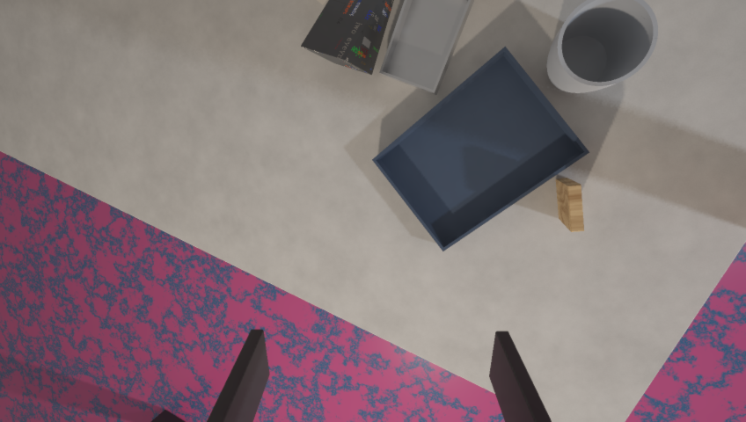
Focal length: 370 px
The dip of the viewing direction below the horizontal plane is 70°.
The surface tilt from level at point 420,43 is 0°.
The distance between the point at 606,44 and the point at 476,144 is 16.2cm.
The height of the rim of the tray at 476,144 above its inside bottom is 2.2cm.
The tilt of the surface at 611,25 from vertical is 4°.
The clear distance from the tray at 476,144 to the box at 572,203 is 0.8cm.
